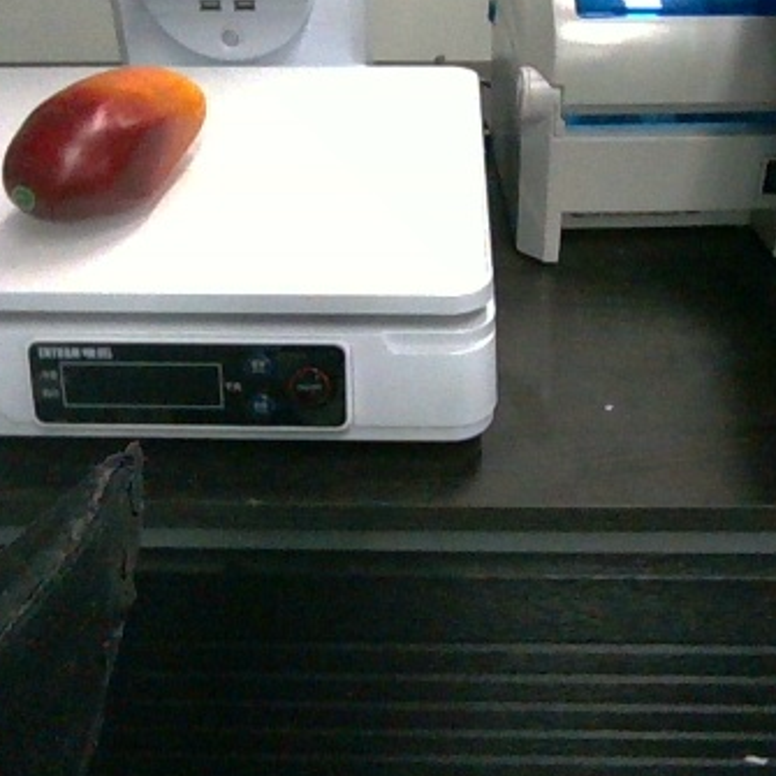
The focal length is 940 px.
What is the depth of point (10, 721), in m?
0.07
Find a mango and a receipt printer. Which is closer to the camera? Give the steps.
Mango: at (98, 149), depth ~ 39.4 cm
Receipt printer: at (659, 52), depth ~ 49.8 cm
Compare the depths: 39.4 < 49.8
Answer: mango
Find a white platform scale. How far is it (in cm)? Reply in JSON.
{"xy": [341, 330], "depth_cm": 37.6}
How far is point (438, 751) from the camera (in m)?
0.46
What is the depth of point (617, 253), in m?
0.58
